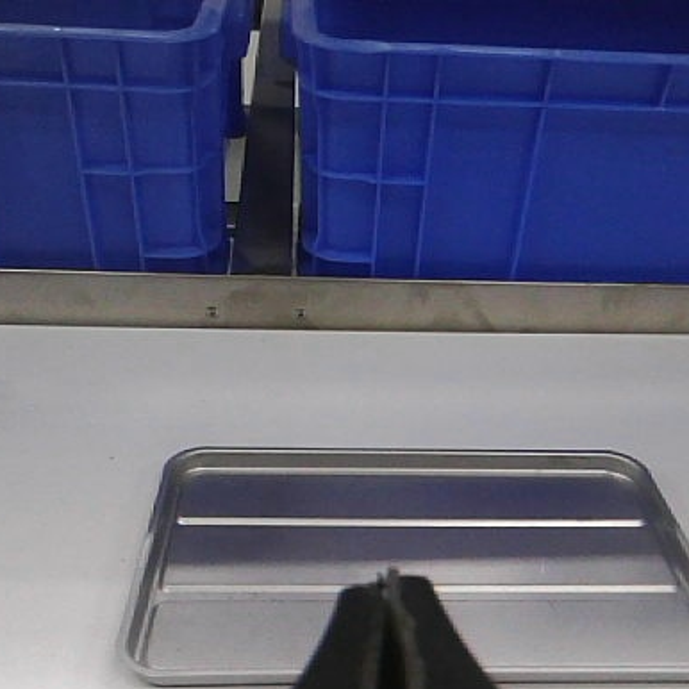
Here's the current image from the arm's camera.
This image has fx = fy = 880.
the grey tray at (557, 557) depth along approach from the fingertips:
0.243 m
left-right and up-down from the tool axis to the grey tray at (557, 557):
right by 0.077 m, down by 0.127 m
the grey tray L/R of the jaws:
right
